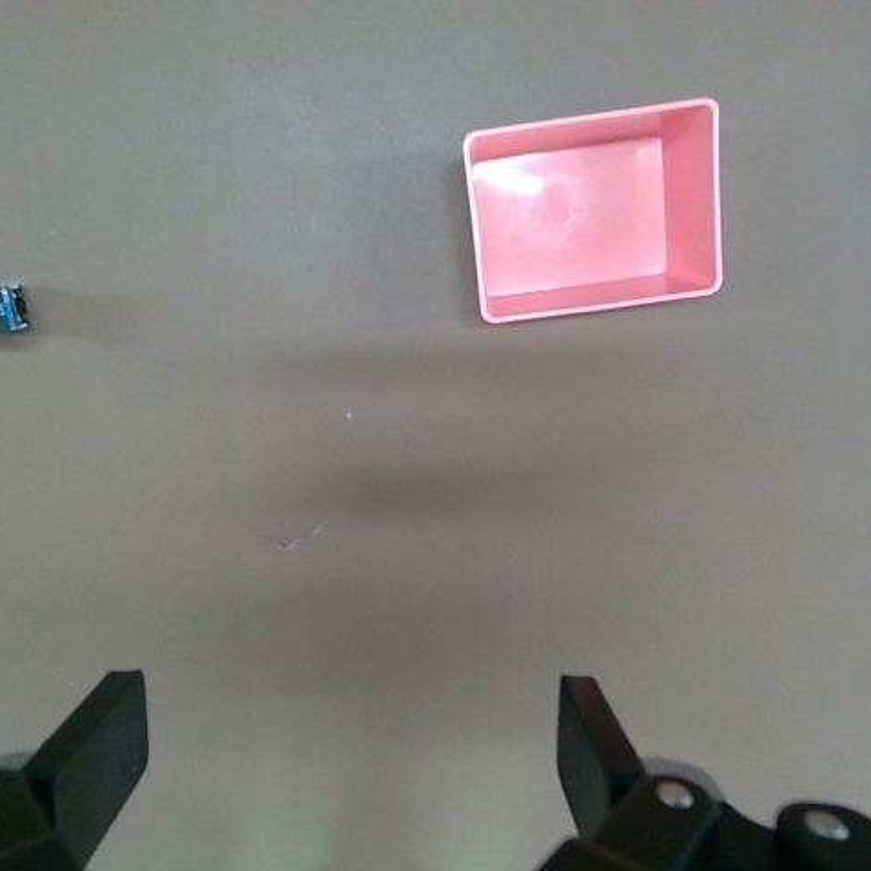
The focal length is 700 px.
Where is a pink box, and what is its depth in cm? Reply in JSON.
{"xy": [592, 207], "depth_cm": 47.0}
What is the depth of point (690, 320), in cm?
49.1
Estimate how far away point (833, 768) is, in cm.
58.7
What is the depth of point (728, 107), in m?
0.46
